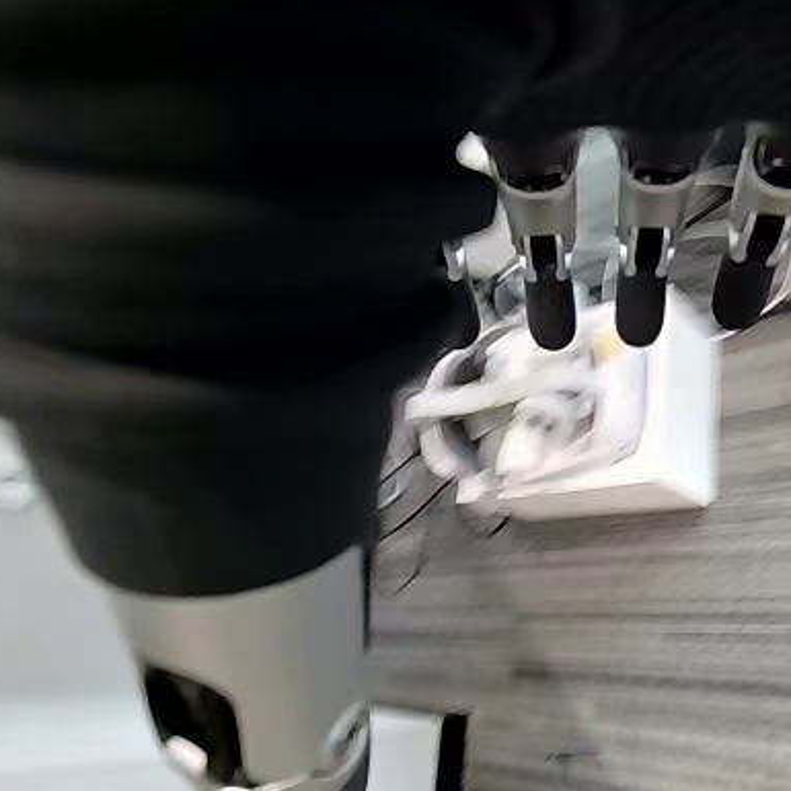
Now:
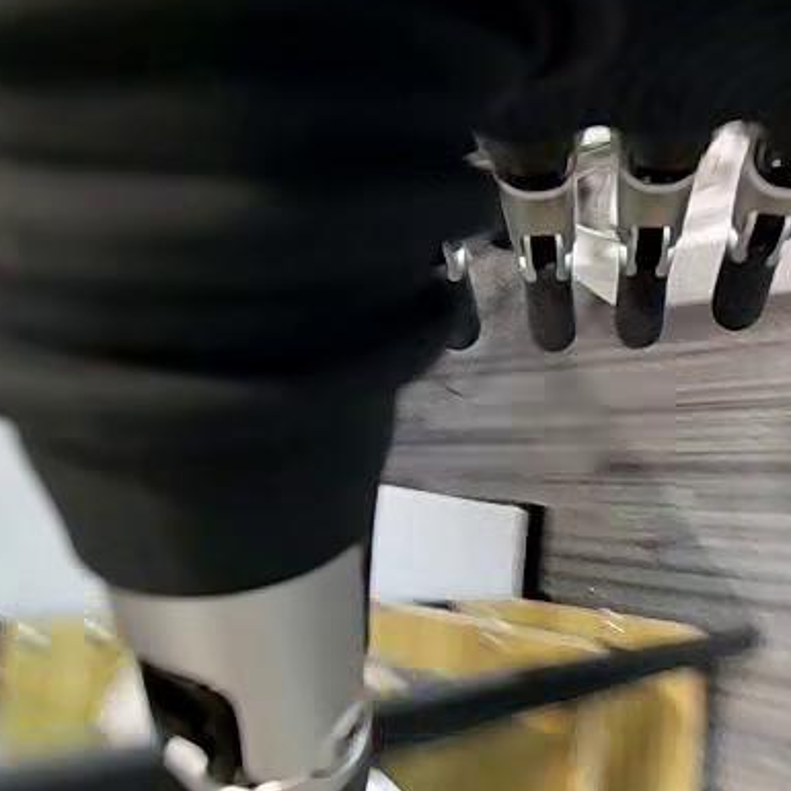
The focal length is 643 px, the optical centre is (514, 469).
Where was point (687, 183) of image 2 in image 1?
on the gripper
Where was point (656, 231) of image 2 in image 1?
on the gripper
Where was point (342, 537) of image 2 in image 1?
on the gripper
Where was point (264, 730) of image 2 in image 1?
on the gripper
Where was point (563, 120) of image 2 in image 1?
on the gripper
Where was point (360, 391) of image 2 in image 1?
on the gripper
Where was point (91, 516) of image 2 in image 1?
on the gripper
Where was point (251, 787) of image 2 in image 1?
on the gripper
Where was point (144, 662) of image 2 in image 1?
on the gripper
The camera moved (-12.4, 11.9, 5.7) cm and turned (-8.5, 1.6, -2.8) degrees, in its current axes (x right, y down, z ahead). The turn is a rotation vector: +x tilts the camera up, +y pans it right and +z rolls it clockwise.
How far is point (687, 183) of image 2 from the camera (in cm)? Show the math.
Match in image 1: it moves with the camera, so can't triangulate
Depth: about 12.4 cm
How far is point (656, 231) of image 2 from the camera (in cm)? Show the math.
Match in image 1: it moves with the camera, so can't triangulate
Depth: about 14.3 cm
